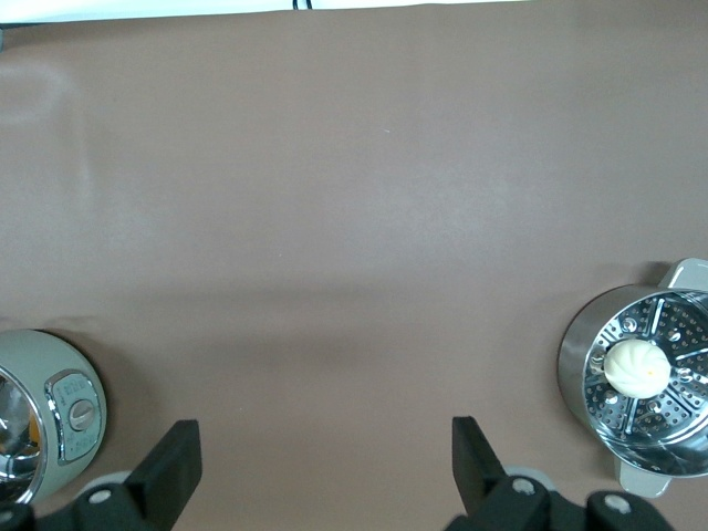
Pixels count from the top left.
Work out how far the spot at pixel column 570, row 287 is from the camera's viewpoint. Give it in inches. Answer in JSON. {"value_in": 23.5}
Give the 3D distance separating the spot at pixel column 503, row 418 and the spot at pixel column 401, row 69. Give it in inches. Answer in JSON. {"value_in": 20.4}
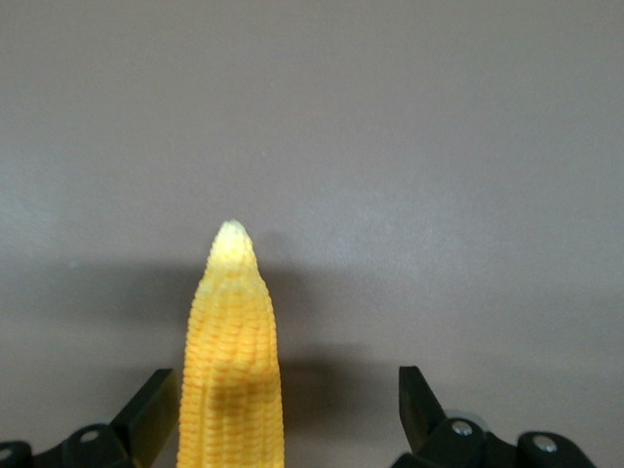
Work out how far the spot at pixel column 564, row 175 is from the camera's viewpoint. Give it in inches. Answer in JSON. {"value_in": 8.3}
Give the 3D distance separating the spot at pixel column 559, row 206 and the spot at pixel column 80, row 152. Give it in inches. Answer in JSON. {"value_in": 10.5}
